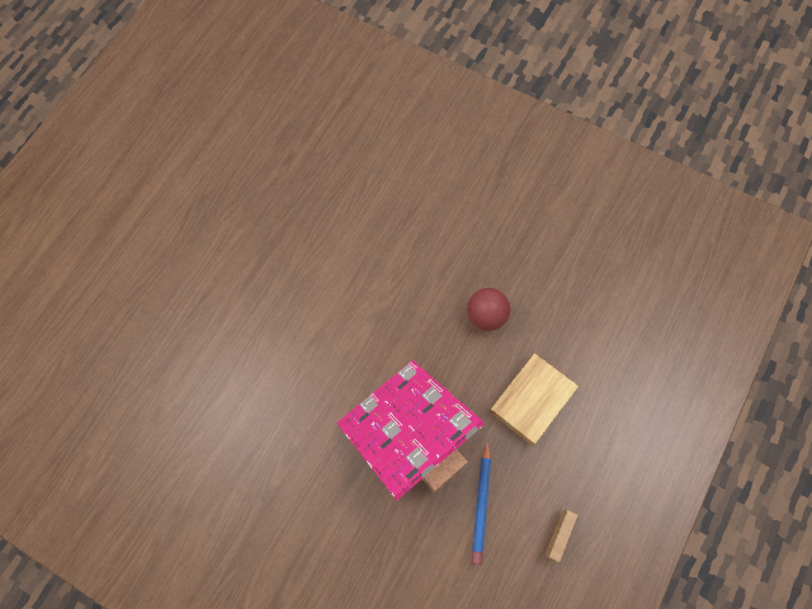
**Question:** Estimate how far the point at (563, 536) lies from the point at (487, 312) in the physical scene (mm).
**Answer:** 282 mm.

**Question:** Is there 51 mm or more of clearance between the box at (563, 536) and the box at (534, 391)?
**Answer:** Yes.

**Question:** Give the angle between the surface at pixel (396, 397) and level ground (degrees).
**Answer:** 41 degrees.

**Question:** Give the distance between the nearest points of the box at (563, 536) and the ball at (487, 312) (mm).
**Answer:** 237 mm.

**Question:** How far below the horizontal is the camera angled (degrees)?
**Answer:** 72 degrees.

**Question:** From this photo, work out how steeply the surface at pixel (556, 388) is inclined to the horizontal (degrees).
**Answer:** 0 degrees.

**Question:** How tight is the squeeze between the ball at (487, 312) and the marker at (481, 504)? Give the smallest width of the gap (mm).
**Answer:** 144 mm.

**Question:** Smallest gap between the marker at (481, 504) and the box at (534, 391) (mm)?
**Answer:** 34 mm.

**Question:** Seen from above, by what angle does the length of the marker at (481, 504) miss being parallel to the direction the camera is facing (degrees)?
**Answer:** 12 degrees.

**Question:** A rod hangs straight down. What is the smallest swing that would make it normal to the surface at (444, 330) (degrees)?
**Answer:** 0 degrees.

